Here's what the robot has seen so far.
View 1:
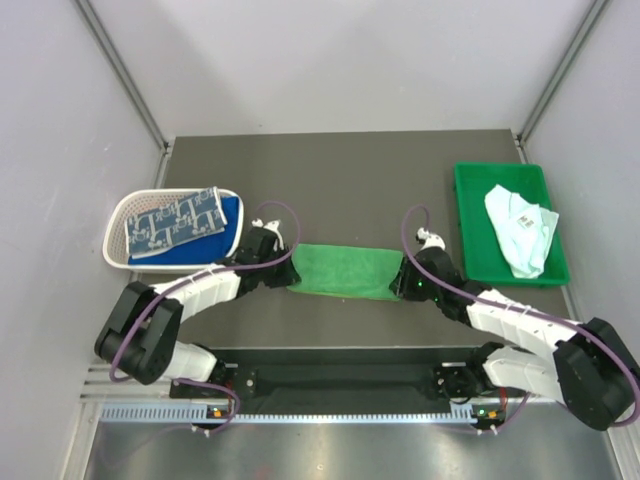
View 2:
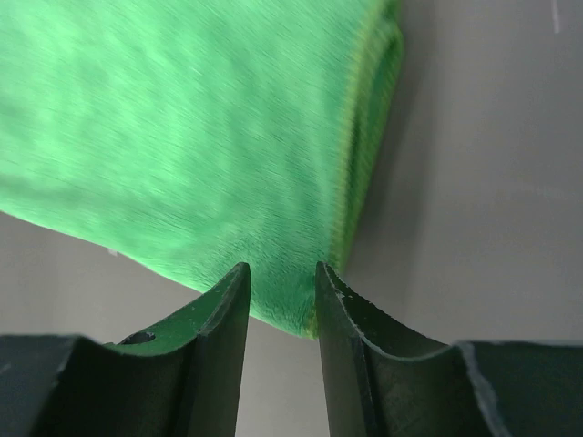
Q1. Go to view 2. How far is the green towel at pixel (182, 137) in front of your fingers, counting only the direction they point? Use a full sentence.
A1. The axial distance from the jaws to the green towel at pixel (182, 137) is 6.0 centimetres.

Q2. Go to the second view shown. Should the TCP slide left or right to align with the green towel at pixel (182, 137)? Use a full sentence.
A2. For alignment with the green towel at pixel (182, 137), the direction of travel is left.

